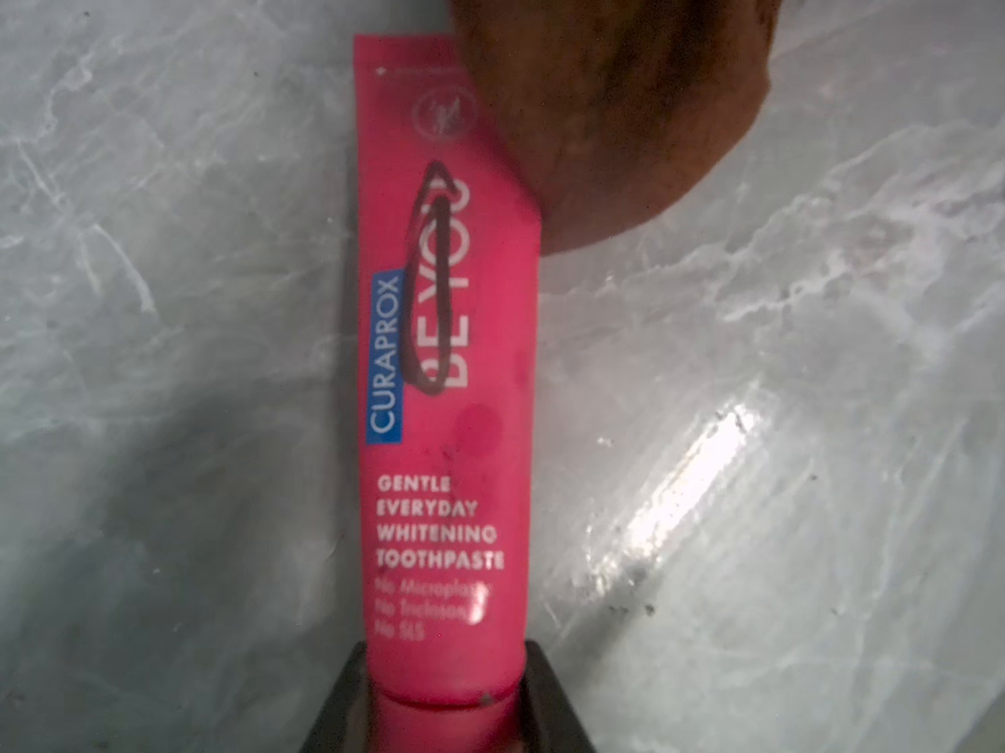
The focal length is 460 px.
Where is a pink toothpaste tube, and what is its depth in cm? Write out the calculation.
Pixel: (446, 208)
Edges: (359, 423), (532, 421)
Size in pixels = sqrt((532 - 359)^2 + (423 - 421)^2) = 173 px
True size ≈ 3.5 cm
Distance from the camera = focal length * true size / size in pixels = 460 * 3.5 / 173 = 9.3 cm
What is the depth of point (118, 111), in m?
0.119
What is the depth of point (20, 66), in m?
0.121
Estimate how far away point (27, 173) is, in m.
0.119
